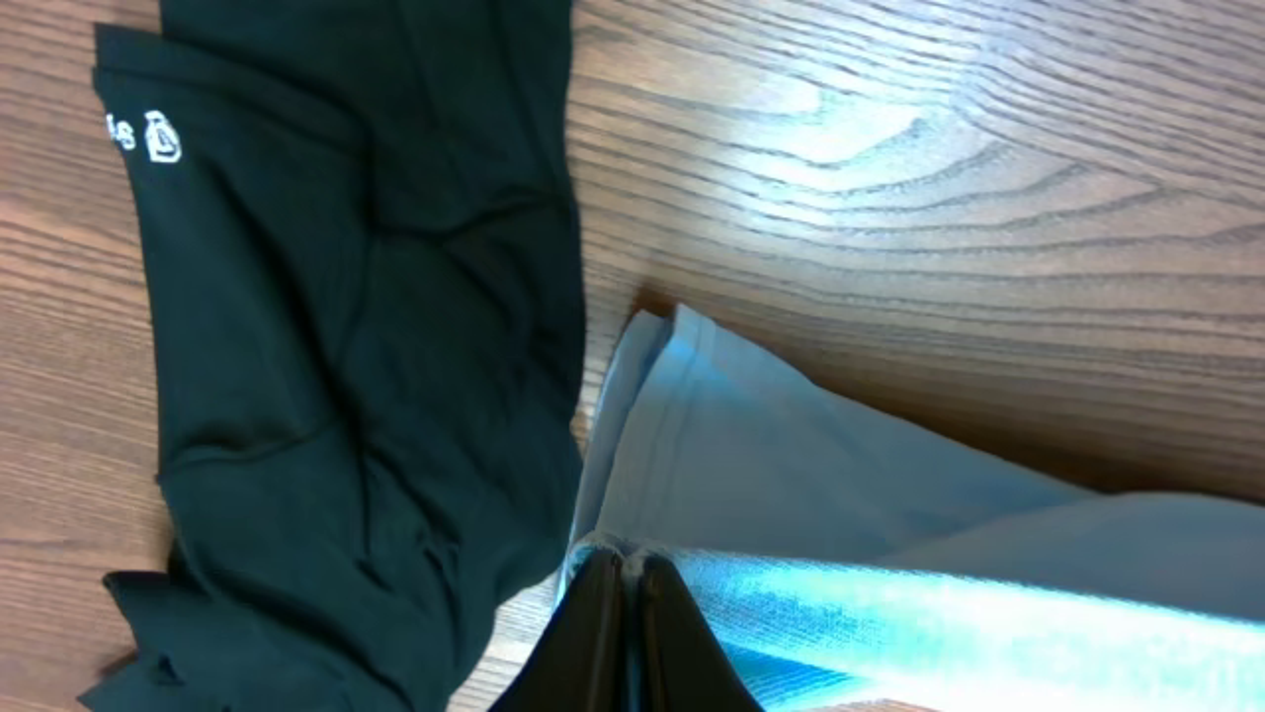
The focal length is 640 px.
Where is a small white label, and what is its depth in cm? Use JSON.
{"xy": [161, 131], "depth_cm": 22.2}
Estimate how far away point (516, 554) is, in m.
0.28
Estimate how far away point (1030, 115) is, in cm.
22.8
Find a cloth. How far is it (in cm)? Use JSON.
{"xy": [732, 453], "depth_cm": 24.1}
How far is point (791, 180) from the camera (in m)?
0.24
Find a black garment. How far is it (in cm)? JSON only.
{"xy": [337, 125], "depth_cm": 22.9}
